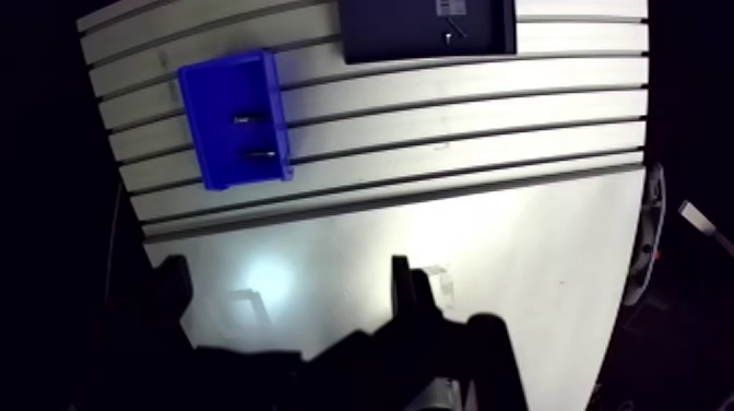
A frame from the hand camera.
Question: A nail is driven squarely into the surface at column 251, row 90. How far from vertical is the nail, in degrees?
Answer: 2

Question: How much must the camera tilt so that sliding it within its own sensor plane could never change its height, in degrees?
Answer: 24

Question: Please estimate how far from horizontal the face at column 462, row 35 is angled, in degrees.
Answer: 2

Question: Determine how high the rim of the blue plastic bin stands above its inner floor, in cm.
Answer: 7.3

